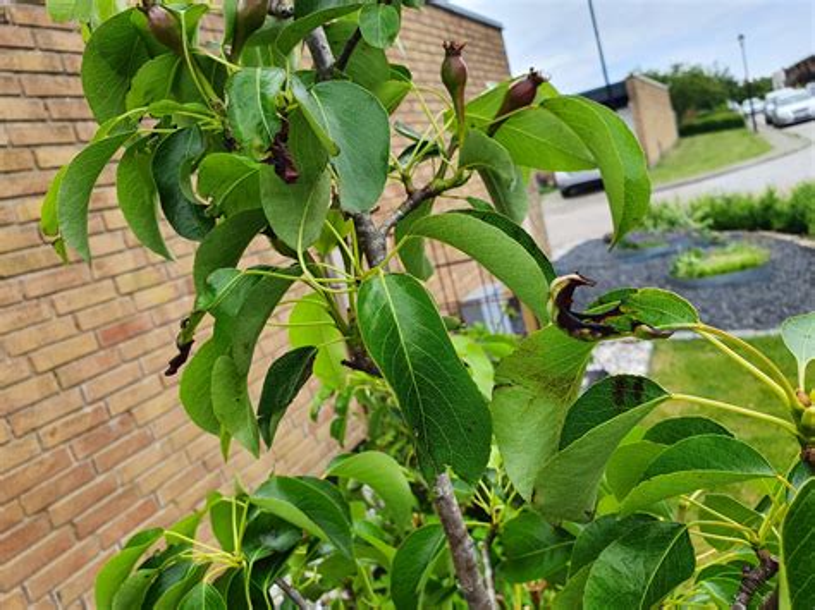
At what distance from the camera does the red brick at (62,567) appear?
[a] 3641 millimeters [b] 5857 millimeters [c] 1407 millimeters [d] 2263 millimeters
[d]
